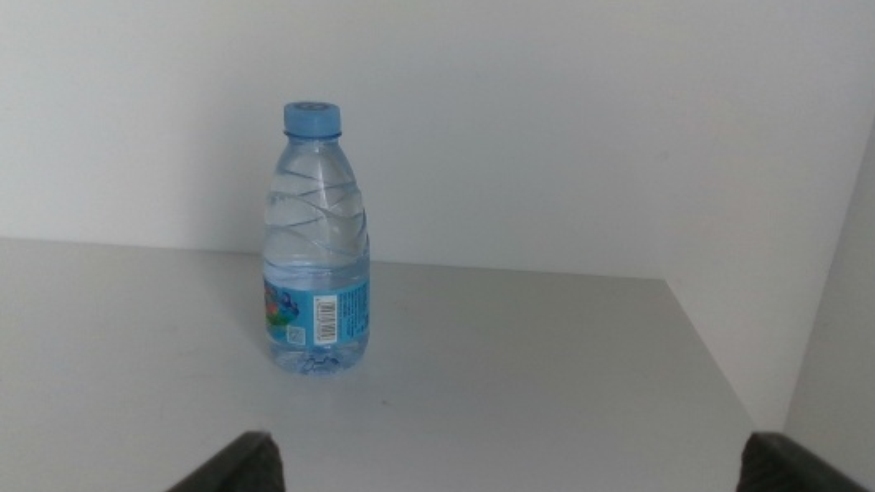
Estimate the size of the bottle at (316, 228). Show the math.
True size ≈ 17.2 cm
Edges: (316, 103), (316, 373)
Size in pixels = 373 − 103 = 270 px
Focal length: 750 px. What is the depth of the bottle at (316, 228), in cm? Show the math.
Distance from the camera = focal length × true size / size in pixels = 750 × 17.2 / 270 = 47.8 cm
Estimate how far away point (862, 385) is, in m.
0.621
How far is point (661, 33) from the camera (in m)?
0.589
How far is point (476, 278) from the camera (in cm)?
66.2
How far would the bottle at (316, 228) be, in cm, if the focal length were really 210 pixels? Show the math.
Distance from the camera = focal length × true size / size in pixels = 210 × 17.2 / 270 = 13.4 cm
